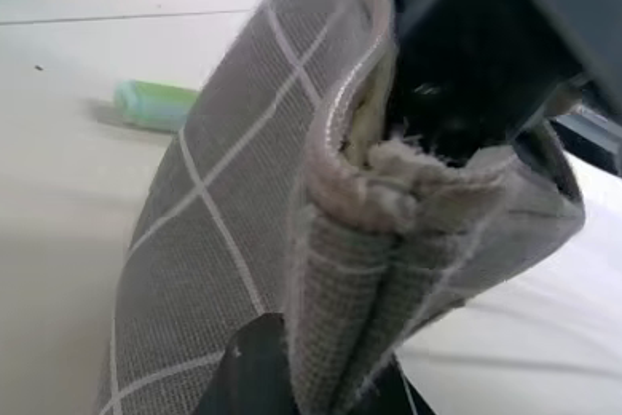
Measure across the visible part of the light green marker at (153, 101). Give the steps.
Real span: about 2.3 cm
Opposite edges: (149, 130), (157, 83)
Span in pixels = sqrt((157 - 149)^2 + (130 - 83)^2) = 48 px
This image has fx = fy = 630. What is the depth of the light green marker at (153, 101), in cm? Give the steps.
Distance = focal length * real span / span in pixels = 630 * 2.3 / 48 = 30.2 cm
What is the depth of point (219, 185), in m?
0.13
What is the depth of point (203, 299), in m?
0.12
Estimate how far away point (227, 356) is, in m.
0.07
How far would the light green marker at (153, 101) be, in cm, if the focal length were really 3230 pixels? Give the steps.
Distance = focal length * real span / span in pixels = 3230 * 2.3 / 48 = 154.8 cm
